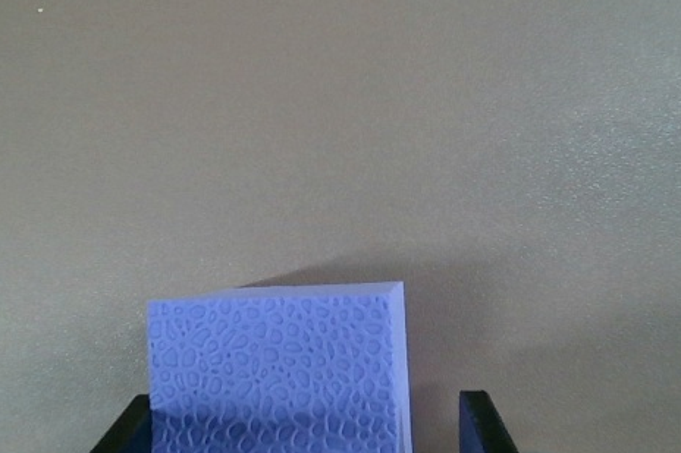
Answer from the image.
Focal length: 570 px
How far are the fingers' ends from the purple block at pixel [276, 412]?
The Euclidean distance from the gripper fingertips to the purple block at pixel [276, 412] is 3.5cm.

